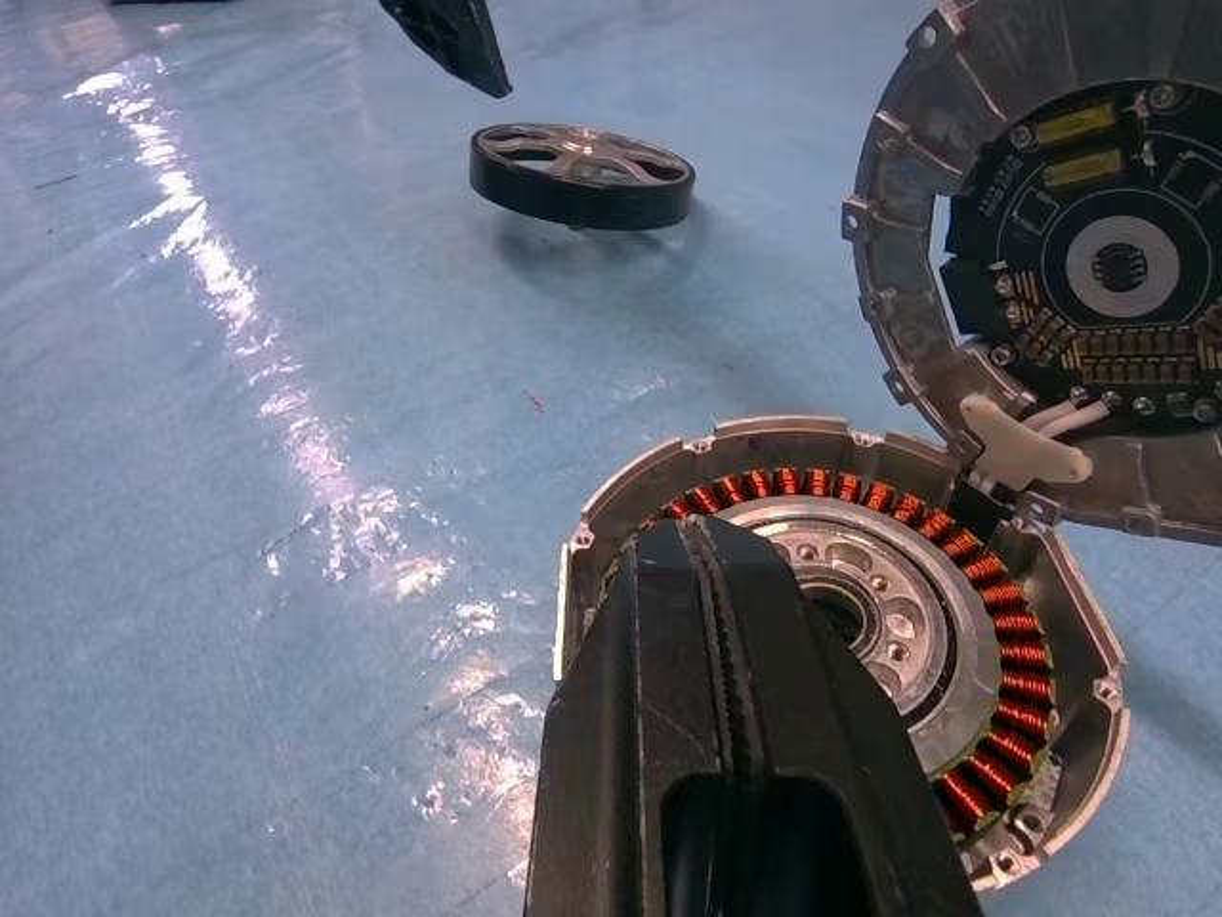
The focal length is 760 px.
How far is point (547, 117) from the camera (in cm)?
37.8
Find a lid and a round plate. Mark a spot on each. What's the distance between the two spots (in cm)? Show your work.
Lid: pixel (1062, 119), depth ≈ 10.9 cm
Round plate: pixel (558, 172), depth ≈ 27.0 cm
Gap in the image plane ≈ 9.8 cm
Depth gap = 27.0 - 10.9 = 16.1 cm
Total distance = √(gap in the image plane² + depth gap²) = √(9.8² + 16.1²) = 18.8 cm
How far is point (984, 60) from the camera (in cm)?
11.1
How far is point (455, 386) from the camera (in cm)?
23.6
